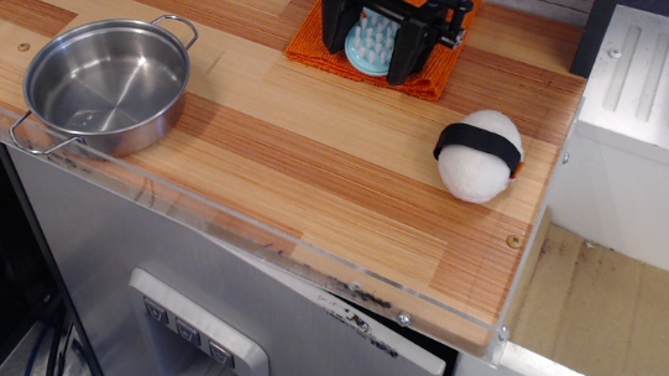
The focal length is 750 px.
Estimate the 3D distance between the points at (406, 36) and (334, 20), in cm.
5.1
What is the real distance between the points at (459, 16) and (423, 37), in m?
0.023
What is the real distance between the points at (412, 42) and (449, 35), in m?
0.021
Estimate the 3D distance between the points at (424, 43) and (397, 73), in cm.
2.7
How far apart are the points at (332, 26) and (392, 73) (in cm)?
4.8
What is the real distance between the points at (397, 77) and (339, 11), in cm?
5.3
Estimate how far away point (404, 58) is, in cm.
43.8
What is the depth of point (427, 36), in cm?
42.8
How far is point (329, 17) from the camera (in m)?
0.463
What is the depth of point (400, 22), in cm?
44.1
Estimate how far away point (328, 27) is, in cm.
46.8
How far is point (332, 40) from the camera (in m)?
0.471
